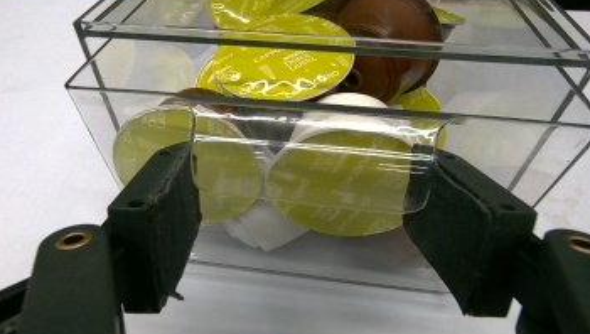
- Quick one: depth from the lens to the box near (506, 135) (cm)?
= 9.1
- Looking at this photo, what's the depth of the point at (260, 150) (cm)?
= 9.0
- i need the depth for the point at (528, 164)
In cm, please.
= 9.7
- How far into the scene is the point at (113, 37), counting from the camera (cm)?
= 11.3
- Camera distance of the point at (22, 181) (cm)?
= 21.0
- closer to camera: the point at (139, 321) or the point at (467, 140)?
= point at (467, 140)
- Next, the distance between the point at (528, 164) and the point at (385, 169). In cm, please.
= 3.9
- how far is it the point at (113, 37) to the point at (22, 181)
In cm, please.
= 15.2
